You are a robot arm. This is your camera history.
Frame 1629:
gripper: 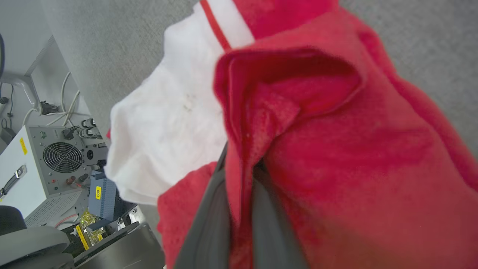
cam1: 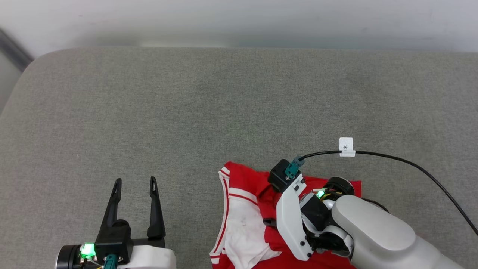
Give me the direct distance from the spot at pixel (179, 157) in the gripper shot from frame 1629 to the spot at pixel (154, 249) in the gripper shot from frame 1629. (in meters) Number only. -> 0.309
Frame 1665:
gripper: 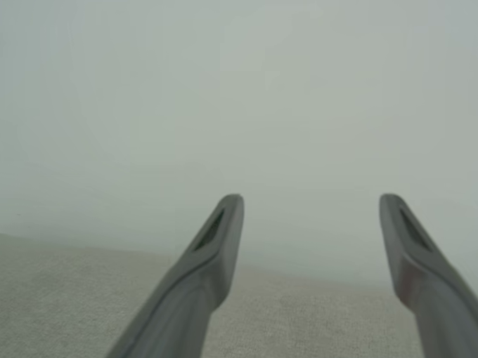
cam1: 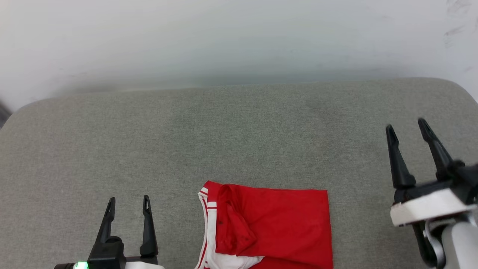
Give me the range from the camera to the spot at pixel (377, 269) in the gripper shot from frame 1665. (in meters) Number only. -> 0.614
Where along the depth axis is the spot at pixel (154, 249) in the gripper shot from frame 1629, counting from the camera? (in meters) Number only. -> 0.331
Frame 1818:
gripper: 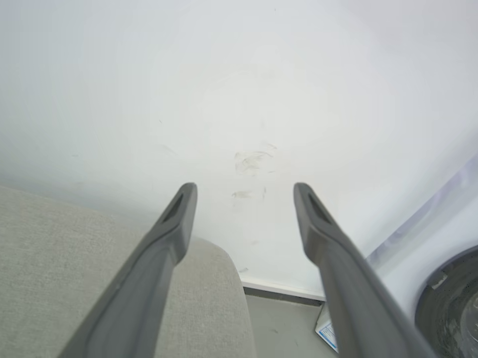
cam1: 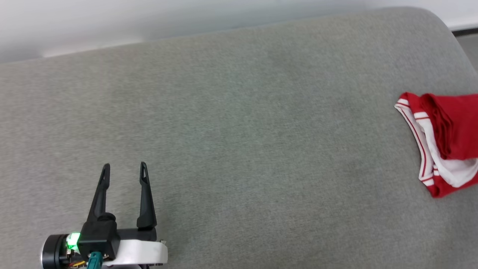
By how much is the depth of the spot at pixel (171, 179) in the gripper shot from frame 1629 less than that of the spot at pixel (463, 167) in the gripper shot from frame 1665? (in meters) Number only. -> 0.389
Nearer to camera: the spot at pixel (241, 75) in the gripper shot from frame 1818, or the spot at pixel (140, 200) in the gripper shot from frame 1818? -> spot at pixel (241, 75) in the gripper shot from frame 1818
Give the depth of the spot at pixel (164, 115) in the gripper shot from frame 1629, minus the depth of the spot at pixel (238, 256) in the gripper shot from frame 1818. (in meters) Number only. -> -0.587
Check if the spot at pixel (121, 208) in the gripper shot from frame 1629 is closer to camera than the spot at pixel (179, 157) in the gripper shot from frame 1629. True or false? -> False.
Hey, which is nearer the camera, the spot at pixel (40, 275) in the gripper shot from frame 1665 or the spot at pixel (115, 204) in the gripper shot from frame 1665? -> spot at pixel (40, 275) in the gripper shot from frame 1665
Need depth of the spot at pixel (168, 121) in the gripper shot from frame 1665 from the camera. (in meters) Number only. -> 0.695
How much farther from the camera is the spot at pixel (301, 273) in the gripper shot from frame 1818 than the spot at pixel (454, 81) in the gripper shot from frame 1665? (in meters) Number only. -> 0.305
